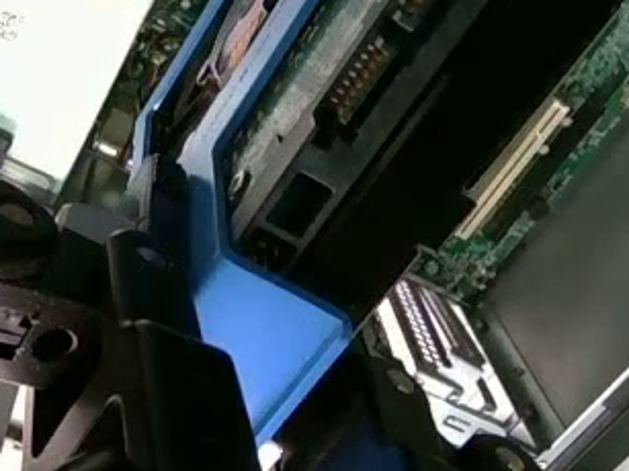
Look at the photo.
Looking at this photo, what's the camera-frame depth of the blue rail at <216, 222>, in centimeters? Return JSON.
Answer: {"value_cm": 13.3}
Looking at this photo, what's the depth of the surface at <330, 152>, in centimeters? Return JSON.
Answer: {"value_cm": 12.9}
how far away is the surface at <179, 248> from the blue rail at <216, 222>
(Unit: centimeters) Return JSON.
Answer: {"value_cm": 0.7}
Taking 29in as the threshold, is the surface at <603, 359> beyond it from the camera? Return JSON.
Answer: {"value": false}
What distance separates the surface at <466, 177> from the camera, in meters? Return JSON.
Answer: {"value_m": 0.128}
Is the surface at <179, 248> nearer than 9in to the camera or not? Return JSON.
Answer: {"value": true}
